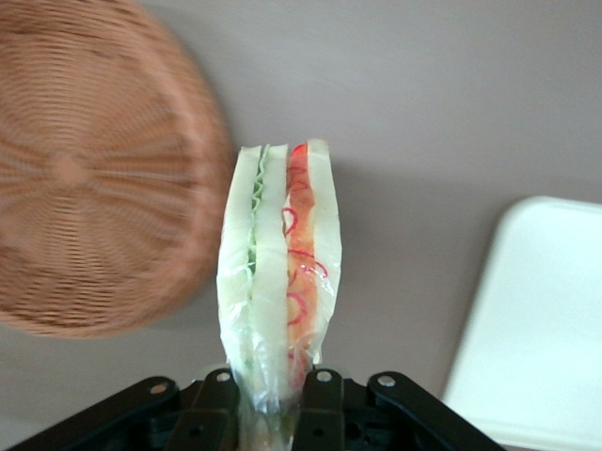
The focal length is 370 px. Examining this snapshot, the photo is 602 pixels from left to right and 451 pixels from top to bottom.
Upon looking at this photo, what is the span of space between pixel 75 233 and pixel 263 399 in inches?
11.78

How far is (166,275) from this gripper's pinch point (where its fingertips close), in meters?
0.199

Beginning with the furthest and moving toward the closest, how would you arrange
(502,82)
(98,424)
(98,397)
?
(98,397), (502,82), (98,424)

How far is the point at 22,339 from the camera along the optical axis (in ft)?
1.297

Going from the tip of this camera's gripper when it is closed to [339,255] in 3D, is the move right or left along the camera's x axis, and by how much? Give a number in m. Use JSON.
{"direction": "right", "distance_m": 0.026}

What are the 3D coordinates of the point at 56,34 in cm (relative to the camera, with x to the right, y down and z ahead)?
(-19.3, -15.4, 28.4)

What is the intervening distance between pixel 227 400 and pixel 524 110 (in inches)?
12.46

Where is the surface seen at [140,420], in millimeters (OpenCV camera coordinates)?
(-47, 54, 104)

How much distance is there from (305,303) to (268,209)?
4.3 centimetres

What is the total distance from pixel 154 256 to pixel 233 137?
0.132 m

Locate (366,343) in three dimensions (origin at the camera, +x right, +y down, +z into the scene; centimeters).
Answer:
(6.4, 11.6, 37.4)

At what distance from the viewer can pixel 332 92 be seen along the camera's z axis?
11.86 inches

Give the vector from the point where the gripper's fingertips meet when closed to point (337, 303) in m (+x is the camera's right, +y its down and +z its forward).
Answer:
(0.045, 0.021, 0.199)

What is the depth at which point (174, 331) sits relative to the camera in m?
0.381

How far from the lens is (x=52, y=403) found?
0.421 m

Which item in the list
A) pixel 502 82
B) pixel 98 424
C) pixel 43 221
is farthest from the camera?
pixel 43 221

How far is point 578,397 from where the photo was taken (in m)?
0.376

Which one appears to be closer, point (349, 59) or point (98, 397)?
point (349, 59)

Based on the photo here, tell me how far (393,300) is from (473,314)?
8.0cm

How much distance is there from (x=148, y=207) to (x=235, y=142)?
0.320 ft

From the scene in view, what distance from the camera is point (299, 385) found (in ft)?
0.396

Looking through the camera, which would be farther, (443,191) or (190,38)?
(443,191)

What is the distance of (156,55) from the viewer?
0.855 feet

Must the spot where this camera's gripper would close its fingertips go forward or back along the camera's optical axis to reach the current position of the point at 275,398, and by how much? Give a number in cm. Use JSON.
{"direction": "back", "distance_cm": 4.6}

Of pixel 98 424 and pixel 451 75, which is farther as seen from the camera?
pixel 451 75

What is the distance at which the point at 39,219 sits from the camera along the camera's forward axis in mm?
333

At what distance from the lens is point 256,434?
115mm
